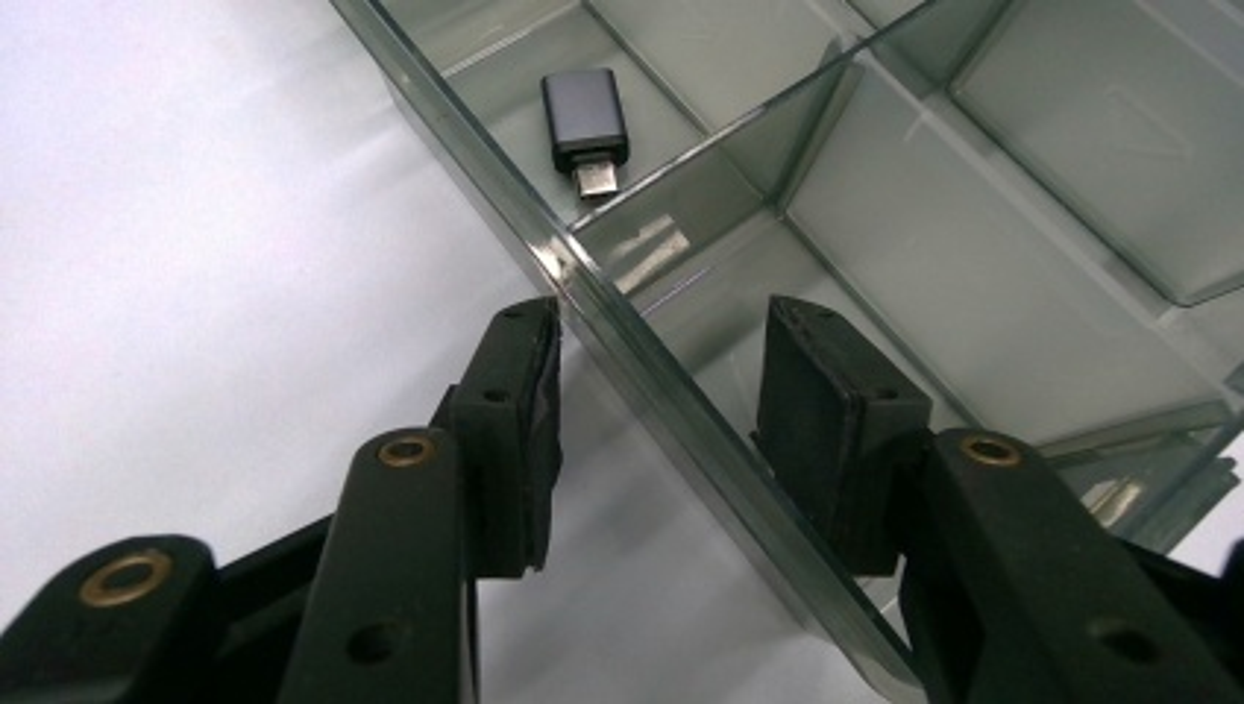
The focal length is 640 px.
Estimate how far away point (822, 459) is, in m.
0.07
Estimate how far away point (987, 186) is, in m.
0.08
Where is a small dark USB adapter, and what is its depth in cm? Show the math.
Location: (582, 92)
Endpoints: (552, 138), (622, 128)
Span in the image = sqrt((622 - 552)**2 + (138 - 128)**2) = 71 px
Actual span ~ 1.3 cm
Distance = focal length * actual span / span in the image = 640 * 1.3 / 71 = 11.7 cm
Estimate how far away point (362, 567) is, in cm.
4.0
